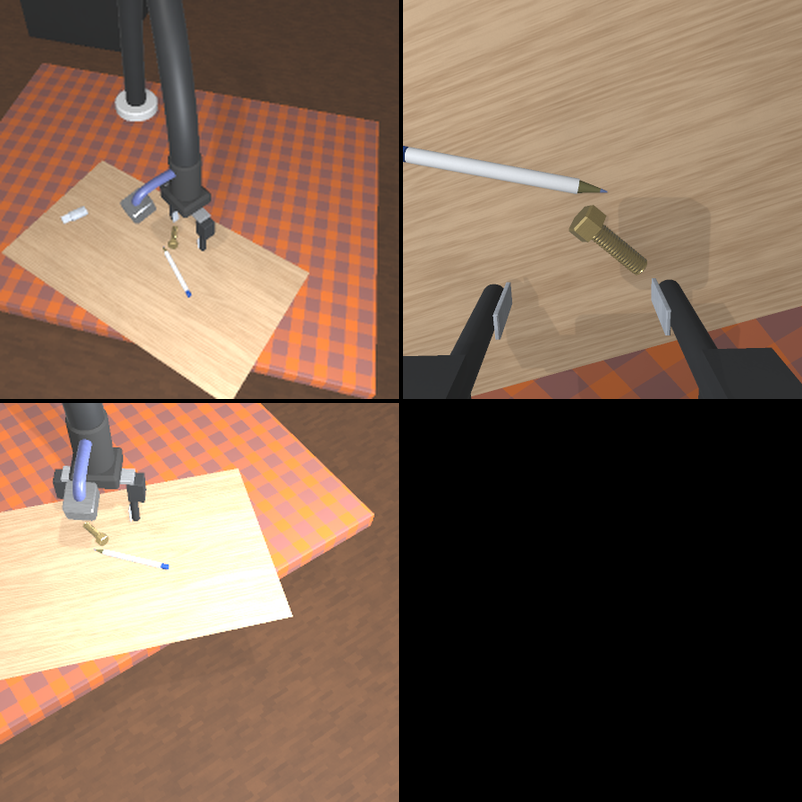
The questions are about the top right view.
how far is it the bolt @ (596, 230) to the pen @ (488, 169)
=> 5.7 centimeters
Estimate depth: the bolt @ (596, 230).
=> 14.7 centimeters
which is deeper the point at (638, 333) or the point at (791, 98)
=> the point at (638, 333)
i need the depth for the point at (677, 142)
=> 15.3 centimeters
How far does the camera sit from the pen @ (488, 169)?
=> 14.2 centimeters
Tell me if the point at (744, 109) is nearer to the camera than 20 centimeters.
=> yes
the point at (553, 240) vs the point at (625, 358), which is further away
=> the point at (625, 358)
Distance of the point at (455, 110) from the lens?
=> 14.0 centimeters
